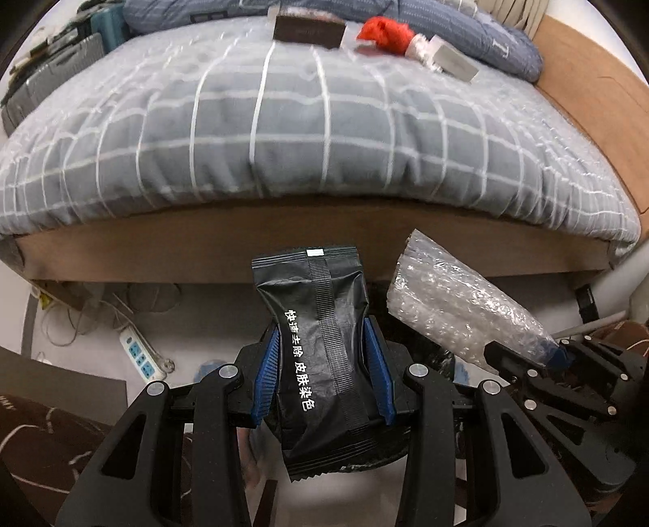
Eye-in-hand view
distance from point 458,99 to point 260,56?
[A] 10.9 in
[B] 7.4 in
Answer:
[B]
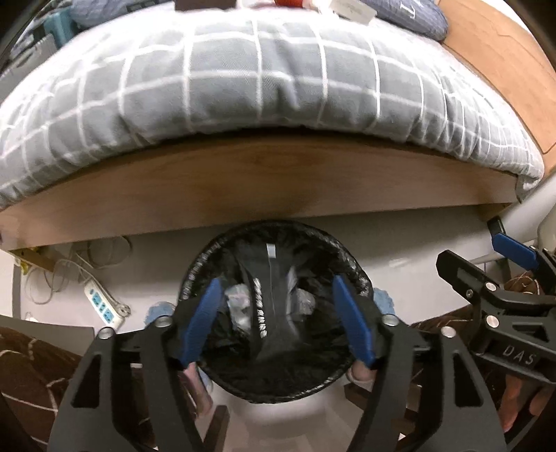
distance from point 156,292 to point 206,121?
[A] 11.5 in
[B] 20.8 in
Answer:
[B]
